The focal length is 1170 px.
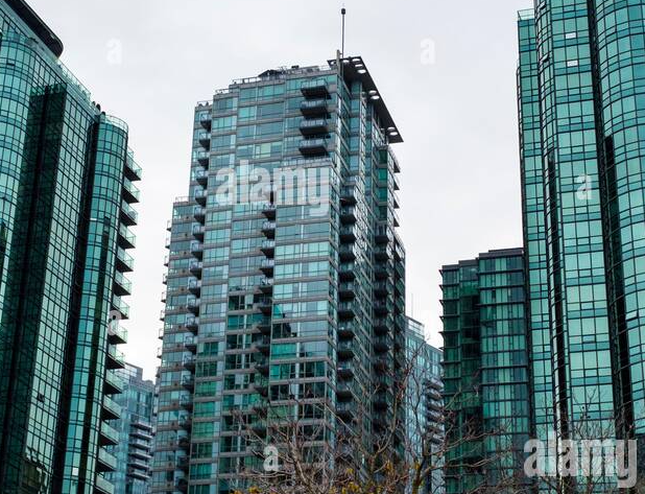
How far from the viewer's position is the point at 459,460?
30587 millimetres

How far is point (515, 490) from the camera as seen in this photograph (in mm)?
33795

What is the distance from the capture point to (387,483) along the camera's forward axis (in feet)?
91.9

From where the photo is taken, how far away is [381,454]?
32.9 meters

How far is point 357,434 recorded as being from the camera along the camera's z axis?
107 ft

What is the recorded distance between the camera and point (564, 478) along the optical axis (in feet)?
104

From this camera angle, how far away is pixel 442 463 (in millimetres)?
29750

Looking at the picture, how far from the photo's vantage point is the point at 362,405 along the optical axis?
120ft
